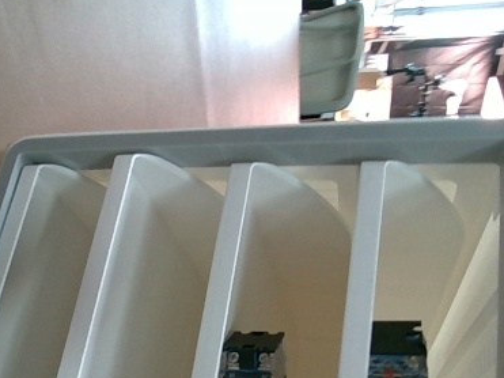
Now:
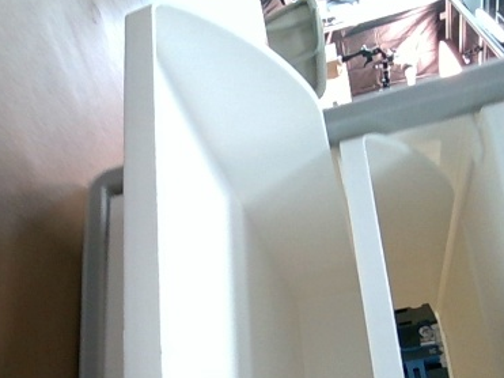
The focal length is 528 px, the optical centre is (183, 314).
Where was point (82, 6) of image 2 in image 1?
out of view
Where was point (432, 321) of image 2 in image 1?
[271, 350]
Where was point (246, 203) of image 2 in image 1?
[154, 198]
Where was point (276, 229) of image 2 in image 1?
[179, 230]
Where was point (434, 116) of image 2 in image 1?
[321, 159]
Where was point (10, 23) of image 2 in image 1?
out of view
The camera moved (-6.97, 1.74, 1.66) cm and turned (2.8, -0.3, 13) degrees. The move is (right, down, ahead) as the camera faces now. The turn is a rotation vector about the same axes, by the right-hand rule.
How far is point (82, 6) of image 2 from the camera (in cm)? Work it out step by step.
Match in image 1: out of view, so can't triangulate
Depth by eye: about 34.0 cm
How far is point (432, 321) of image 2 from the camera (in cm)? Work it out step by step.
Match in image 1: (271, 350)
Lens distortion: small
Without the rotation = (271, 350) rotated by (-2.8, 0.3, -13) degrees = (283, 355)
Disparity in x = 283 - 432 = -149 px
Pixels from centre = 283 - 183 = 100 px
Depth = (focal length * move right - pixels from centre * move ahead) / disparity = (528 * (-6.97) - 100 * 1.66) / (-149) = (-3680.16 - 166) / (-149) = -3846.16 / (-149) = 25.8 cm
